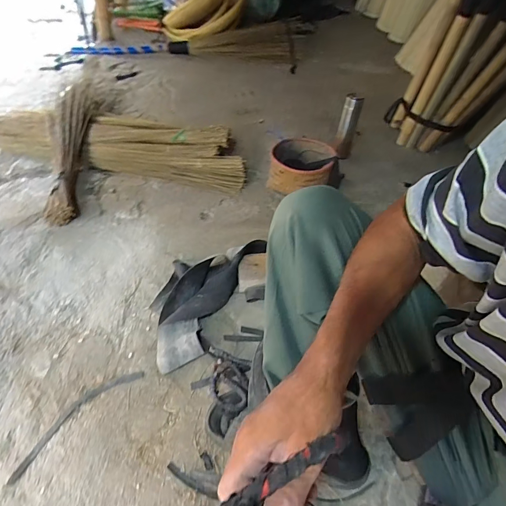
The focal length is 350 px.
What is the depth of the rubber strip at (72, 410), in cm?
66.5
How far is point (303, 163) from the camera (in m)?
1.06
